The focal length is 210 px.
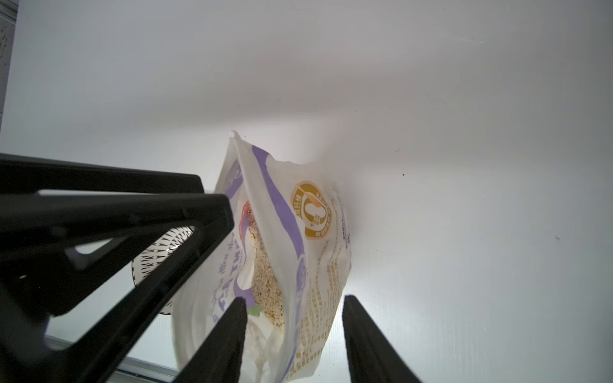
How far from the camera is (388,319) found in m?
0.256

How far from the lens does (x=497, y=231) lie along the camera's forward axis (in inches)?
9.31

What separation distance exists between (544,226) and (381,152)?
180mm

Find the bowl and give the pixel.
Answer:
(152, 261)

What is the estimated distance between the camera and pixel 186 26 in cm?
38.2

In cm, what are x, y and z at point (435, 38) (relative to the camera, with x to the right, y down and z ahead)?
(17.4, -17.7, 27.2)

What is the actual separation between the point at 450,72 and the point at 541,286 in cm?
24.0

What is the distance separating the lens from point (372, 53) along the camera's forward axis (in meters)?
0.291

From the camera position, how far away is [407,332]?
249mm

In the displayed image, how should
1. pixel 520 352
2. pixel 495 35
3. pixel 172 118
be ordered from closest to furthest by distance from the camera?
pixel 520 352 < pixel 495 35 < pixel 172 118

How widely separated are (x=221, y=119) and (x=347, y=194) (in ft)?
0.738

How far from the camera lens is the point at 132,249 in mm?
117

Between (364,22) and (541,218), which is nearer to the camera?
(541,218)

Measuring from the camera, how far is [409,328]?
24.9 cm

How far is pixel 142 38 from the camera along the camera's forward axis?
408 mm

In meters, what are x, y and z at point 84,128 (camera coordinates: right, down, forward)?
(-0.425, -0.111, 0.427)

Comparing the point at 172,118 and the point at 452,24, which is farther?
the point at 172,118

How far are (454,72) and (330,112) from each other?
0.155 metres
